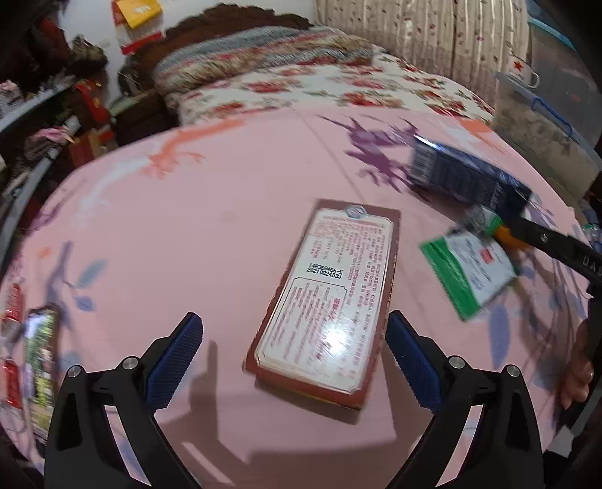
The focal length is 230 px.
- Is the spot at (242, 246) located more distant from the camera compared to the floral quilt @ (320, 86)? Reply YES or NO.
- NO
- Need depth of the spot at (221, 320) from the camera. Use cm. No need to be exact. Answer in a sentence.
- It's 13 centimeters away.
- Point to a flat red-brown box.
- (331, 297)
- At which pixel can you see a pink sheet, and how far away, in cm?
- (188, 226), 18 centimeters
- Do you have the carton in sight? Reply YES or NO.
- YES
